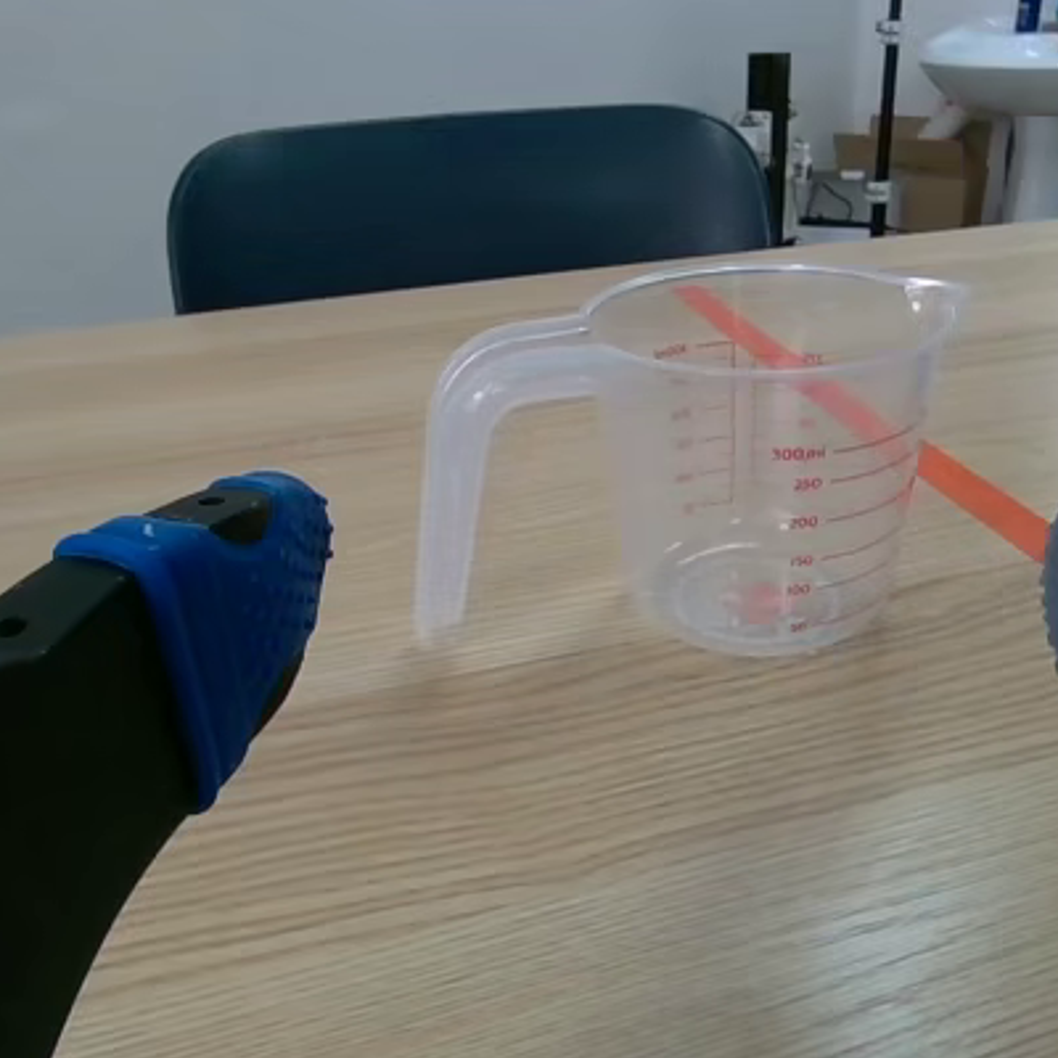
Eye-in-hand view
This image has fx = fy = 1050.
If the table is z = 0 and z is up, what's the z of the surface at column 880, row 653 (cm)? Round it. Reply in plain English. Its height is 0 cm.
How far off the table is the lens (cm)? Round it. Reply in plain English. The camera is at 16 cm.
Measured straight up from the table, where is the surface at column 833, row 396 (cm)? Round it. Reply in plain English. Its height is 8 cm.
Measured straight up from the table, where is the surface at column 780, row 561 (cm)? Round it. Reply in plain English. It's 3 cm up.
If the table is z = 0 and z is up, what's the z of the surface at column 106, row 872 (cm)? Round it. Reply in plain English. Its height is 9 cm.
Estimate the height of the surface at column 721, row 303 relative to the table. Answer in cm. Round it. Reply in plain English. It's 8 cm up.
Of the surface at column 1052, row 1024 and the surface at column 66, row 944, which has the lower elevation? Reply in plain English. The surface at column 1052, row 1024 is lower.
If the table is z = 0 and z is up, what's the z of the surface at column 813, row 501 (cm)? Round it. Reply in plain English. Its height is 5 cm.
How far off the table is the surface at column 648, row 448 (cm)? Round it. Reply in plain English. It's 6 cm up.
